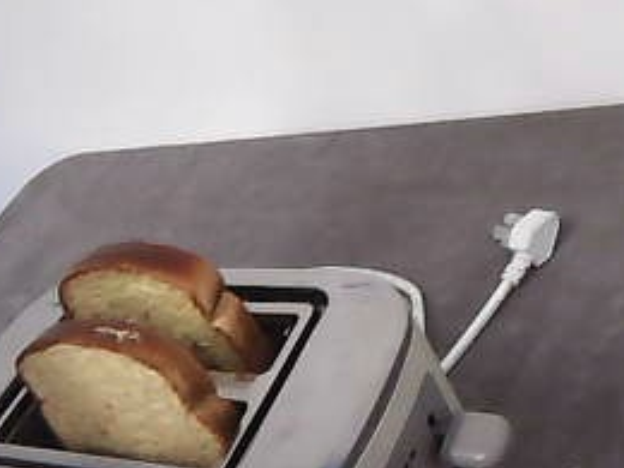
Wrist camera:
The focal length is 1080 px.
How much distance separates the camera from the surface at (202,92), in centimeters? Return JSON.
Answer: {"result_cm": 102.9}
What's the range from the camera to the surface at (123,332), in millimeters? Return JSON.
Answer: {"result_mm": 461}
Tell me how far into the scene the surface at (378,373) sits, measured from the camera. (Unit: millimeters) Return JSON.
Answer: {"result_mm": 444}
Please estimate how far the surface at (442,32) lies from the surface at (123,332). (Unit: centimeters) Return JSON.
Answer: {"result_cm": 48.7}
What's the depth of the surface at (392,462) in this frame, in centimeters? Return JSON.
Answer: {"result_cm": 44.1}
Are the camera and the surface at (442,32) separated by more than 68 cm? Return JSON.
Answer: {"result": true}
